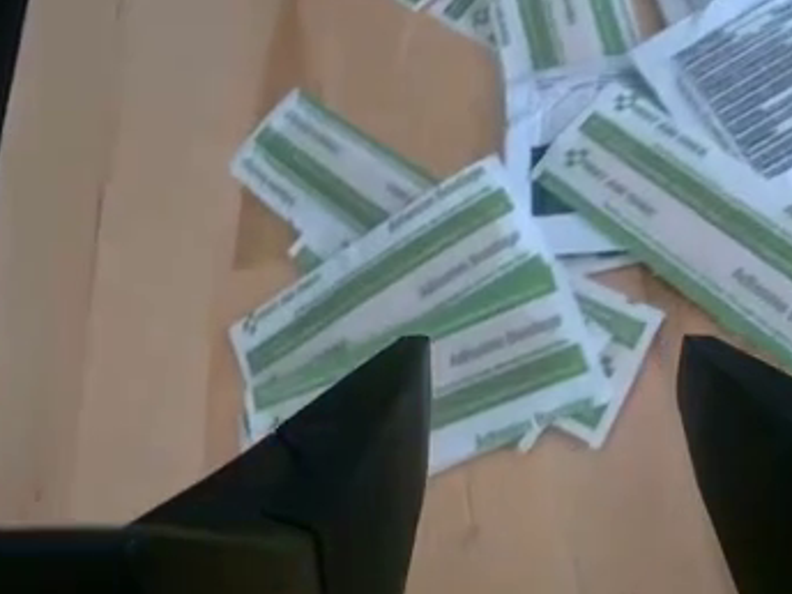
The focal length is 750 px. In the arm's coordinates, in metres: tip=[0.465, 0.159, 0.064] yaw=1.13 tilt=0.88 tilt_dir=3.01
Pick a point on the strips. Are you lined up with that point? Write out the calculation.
Strips: at (551, 362)
Where the gripper would land, going straight down: (646, 444)
Offset right in the picture ≈ -0.019 m
Offset up in the picture ≈ 0.020 m
Picture right, in the arm's axes = (cos(yaw), sin(yaw)) = (cos(1.13), sin(1.13)) = (0.427, 0.904)
Picture up, in the arm's axes = (-sin(yaw), cos(yaw)) = (-0.904, 0.427)
Move = offset right * picture right + offset up * picture up = -0.019 * (0.427, 0.904) + 0.020 * (-0.904, 0.427) = (-0.026, -0.009) m
New position = tip + move = (0.465, 0.159) + (-0.026, -0.009) = (0.439, 0.150) m
Distance to move = sqrt((-0.026)^2 + (-0.009)^2) = 0.028 m
Lined up (within 0.02 m)? 0.028 >= 0.02, so no
